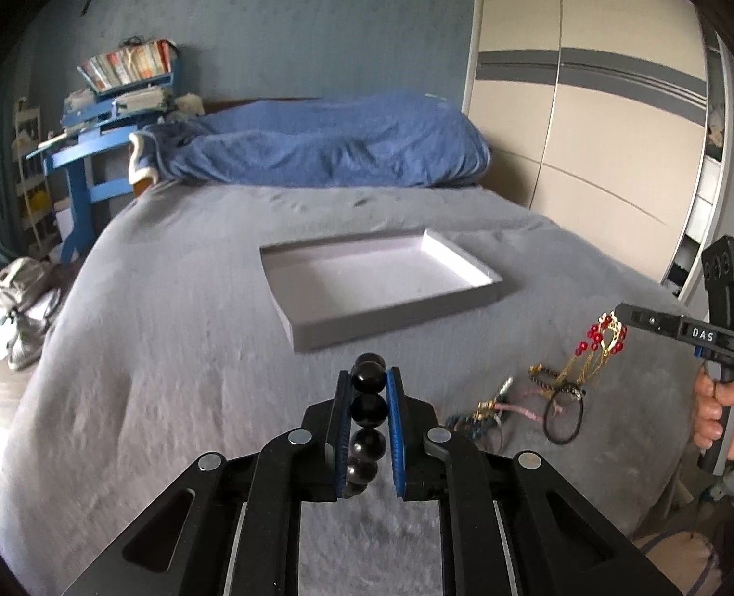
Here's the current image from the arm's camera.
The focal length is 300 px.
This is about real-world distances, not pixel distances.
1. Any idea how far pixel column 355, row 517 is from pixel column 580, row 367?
12.2 inches
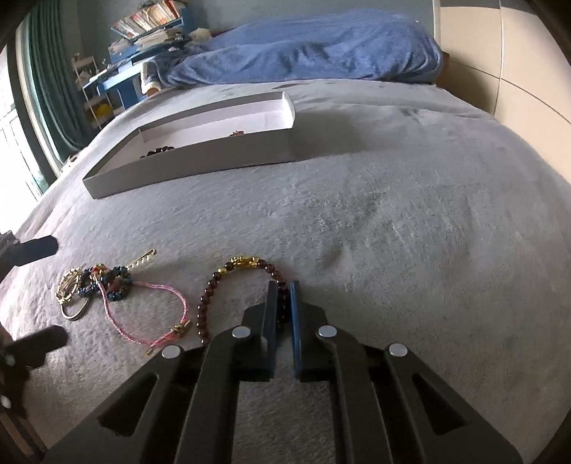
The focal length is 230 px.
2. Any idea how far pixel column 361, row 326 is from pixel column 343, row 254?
1.9 inches
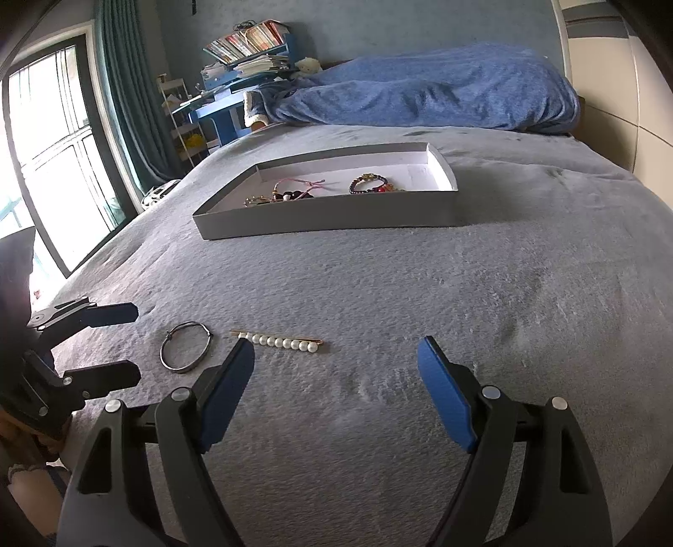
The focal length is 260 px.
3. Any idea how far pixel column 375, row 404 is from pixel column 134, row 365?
5.5 inches
